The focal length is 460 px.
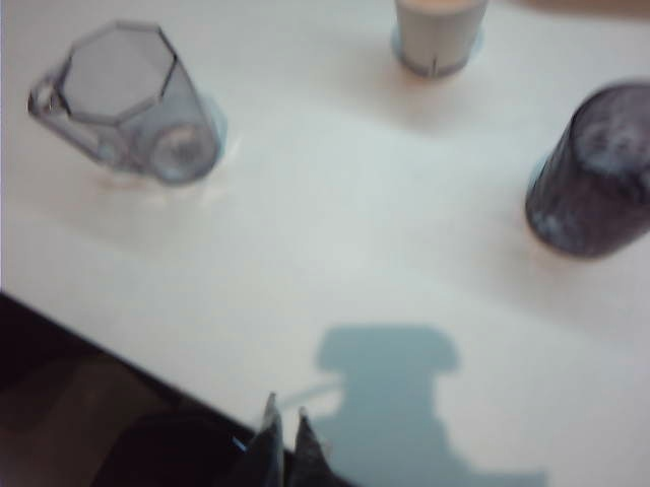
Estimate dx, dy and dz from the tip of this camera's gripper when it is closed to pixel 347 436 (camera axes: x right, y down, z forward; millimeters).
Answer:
(20, 86, 197)

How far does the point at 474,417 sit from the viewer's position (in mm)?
287

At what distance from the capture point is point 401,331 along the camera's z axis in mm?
311

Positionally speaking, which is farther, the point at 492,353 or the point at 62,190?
the point at 62,190

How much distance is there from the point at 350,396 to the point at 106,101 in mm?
264

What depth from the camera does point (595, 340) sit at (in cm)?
29.4

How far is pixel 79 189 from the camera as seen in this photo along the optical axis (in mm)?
383

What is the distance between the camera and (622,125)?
28.0 centimetres

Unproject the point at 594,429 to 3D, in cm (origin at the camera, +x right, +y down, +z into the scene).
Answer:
(15.8, 11.2, 27.7)

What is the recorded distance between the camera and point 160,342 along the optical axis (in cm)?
32.9

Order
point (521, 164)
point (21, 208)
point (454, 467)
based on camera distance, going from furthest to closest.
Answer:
point (21, 208), point (521, 164), point (454, 467)

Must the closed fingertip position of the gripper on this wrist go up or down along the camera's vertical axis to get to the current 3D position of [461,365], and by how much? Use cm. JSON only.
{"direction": "down", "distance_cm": 4.3}

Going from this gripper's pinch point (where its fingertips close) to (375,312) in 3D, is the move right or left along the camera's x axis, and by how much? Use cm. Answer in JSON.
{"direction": "right", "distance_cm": 3.9}

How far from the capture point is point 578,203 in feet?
0.831

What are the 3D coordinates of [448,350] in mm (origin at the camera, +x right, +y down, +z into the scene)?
(77, 71, 303)

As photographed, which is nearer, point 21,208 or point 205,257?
point 205,257

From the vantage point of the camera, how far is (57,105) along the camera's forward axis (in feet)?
0.939

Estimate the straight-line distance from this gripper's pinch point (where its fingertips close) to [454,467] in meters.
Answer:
0.225

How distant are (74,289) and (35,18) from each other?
0.299 m

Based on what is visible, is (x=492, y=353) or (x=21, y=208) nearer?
(x=492, y=353)

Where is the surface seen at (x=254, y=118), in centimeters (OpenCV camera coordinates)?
(-6.4, -10.4, 38.6)

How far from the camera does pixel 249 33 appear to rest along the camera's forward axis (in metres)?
0.418

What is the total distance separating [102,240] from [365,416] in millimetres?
240

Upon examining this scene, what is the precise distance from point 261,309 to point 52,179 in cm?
22.0

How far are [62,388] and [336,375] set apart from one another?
3.563 feet

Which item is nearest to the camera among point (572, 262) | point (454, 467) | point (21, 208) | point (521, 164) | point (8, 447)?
point (454, 467)

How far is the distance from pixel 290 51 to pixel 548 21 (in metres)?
0.216
